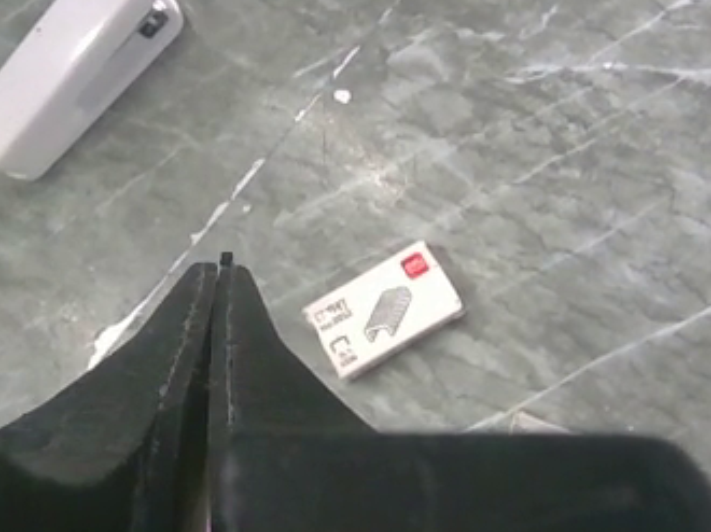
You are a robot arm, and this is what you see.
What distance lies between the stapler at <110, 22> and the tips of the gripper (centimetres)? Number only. 20.5
